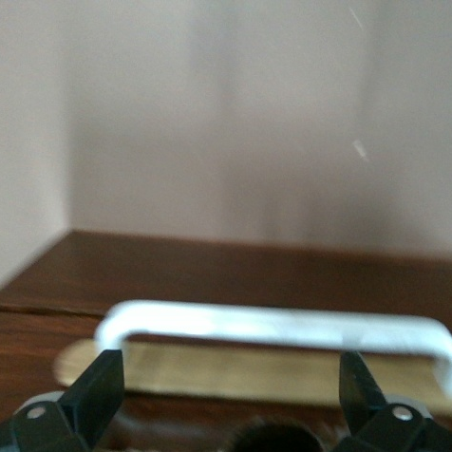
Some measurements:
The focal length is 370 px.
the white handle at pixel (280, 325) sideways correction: Right: 22 mm.
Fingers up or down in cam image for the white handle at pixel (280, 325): Up.
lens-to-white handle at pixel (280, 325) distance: 159 mm.
